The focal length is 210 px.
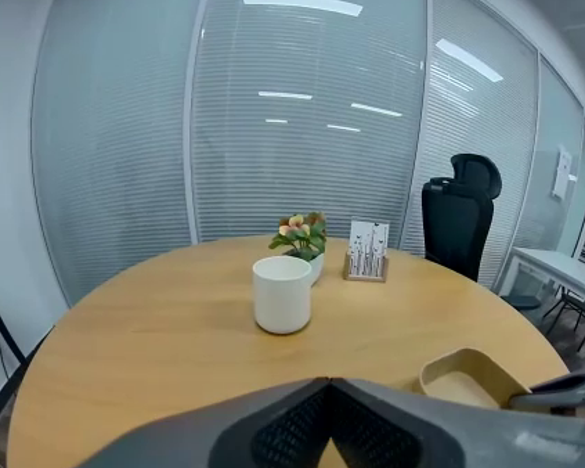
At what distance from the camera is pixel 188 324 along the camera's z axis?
288mm

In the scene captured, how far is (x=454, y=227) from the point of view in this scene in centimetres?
66.5

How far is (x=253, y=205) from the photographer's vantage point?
96.4 cm

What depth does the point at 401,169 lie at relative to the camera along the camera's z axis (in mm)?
948

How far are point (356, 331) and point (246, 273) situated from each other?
278mm

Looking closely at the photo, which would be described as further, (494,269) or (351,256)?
(494,269)

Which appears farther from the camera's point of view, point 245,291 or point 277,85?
point 277,85

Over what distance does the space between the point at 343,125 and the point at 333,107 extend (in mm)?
89

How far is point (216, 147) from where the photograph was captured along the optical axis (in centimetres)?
89.0

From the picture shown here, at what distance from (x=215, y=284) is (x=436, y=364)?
40.3cm

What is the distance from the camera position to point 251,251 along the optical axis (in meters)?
0.612

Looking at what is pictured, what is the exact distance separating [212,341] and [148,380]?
0.095 m

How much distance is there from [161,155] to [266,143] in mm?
466

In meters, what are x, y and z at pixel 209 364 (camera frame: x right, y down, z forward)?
(-0.106, 0.152, 0.217)

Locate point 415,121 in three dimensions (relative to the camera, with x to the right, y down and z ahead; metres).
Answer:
(0.571, -0.580, 0.886)

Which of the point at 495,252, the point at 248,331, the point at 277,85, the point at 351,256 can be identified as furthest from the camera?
the point at 495,252

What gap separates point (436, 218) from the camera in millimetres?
799

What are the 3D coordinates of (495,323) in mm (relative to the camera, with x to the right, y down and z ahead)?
(395, 158, 267)

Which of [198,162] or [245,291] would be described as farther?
[198,162]

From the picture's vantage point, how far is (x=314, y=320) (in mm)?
304

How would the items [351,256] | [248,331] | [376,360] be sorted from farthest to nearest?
1. [351,256]
2. [248,331]
3. [376,360]

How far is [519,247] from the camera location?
110.8cm

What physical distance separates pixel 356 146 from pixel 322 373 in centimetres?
94.2
